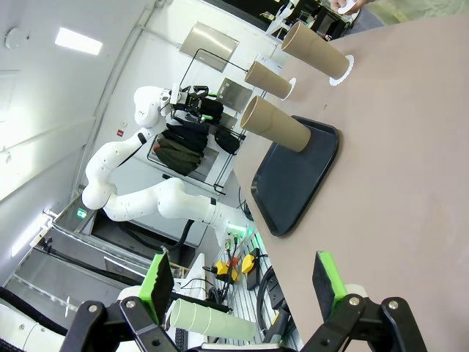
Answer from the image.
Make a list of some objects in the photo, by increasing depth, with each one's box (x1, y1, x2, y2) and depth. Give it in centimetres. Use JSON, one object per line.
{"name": "brown paper cup", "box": [281, 22, 349, 79], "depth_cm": 52.0}
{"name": "brown paper cup", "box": [240, 96, 311, 152], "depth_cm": 56.7}
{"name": "white paper doily", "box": [330, 55, 354, 86], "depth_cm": 61.2}
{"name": "black plastic tray", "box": [251, 116, 339, 236], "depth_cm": 64.1}
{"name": "brown paper cup", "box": [245, 61, 292, 99], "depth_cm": 84.5}
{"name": "green exit sign", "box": [76, 208, 87, 219], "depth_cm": 401.1}
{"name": "dark jacket", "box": [166, 124, 207, 143], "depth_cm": 410.7}
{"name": "dark jacket", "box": [157, 138, 204, 157], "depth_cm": 411.2}
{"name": "dark jacket", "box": [173, 117, 209, 136], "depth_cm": 414.3}
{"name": "dark jacket", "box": [162, 130, 207, 153], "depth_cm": 421.9}
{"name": "dark jacket", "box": [154, 147, 200, 176], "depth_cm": 423.7}
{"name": "metal clothes rack", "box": [147, 48, 248, 195], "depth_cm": 469.8}

